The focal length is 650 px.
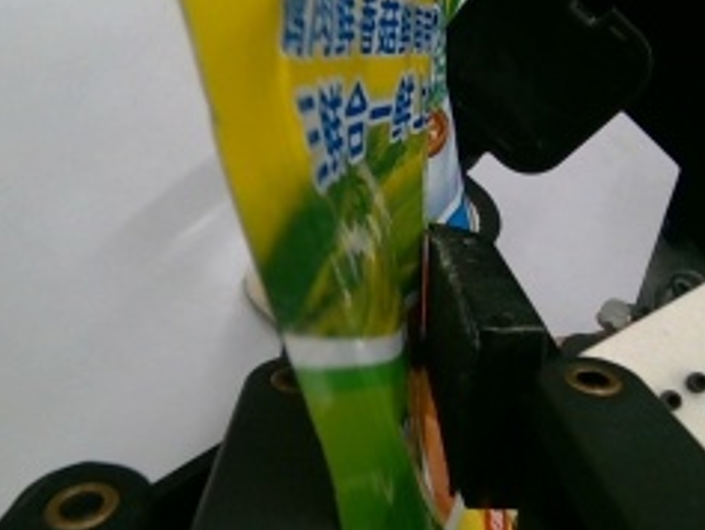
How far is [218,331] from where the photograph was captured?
283 millimetres

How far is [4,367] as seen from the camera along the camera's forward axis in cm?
23.5

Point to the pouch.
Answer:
(334, 138)

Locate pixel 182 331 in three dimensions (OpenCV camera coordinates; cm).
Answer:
(-7.3, 2.9, 27.5)

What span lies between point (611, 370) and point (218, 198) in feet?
0.85

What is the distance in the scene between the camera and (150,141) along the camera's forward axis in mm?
311

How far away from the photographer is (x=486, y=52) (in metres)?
0.26

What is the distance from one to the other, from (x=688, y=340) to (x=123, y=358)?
0.20m

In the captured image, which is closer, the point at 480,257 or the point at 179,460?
the point at 480,257

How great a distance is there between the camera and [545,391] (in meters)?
0.07

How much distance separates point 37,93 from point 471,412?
28.4 centimetres

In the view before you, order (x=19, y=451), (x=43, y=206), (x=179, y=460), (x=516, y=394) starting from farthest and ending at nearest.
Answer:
(x=43, y=206)
(x=179, y=460)
(x=19, y=451)
(x=516, y=394)

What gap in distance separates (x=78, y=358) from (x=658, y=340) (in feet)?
0.68

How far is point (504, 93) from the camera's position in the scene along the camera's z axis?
264 mm

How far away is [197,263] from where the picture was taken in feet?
0.96

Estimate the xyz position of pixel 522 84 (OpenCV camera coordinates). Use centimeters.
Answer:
(6.7, -7.2, 25.9)

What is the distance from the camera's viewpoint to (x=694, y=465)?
2.41 inches

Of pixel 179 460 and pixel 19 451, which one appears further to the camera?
pixel 179 460
